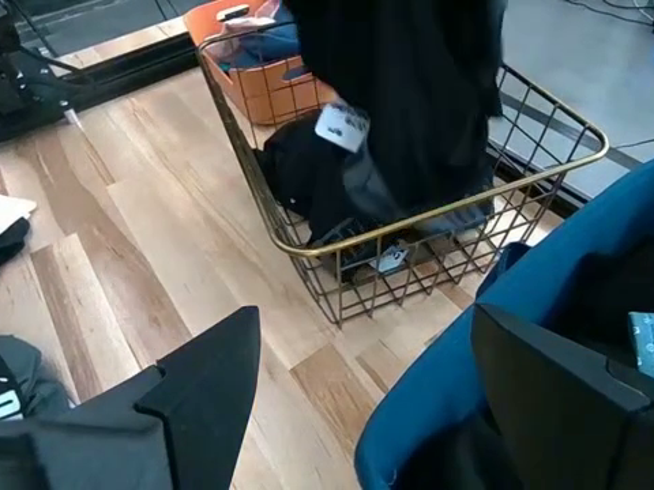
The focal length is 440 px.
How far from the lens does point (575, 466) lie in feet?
0.22

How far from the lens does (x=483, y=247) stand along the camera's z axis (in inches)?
15.21

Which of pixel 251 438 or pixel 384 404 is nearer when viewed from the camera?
pixel 384 404

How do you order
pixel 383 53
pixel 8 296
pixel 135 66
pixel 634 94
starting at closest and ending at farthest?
pixel 383 53
pixel 8 296
pixel 135 66
pixel 634 94

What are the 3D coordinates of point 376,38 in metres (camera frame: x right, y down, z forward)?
(0.031, -0.126, 0.269)

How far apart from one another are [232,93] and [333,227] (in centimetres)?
27.1

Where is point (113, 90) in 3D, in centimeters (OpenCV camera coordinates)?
(-28.8, -20.9, 59.8)

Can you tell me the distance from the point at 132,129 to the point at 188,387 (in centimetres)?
55.3

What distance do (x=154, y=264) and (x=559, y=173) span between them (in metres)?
0.33

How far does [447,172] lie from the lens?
0.31m

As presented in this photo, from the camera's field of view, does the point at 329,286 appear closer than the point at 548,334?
No

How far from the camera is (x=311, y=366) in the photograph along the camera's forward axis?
325mm

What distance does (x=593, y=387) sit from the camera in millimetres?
65

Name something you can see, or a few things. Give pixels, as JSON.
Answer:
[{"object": "wire basket", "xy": [443, 213]}]

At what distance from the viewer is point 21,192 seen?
1.585 feet

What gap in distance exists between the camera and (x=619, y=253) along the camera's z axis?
247 mm

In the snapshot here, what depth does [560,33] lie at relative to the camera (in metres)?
2.47

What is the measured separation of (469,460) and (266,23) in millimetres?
501
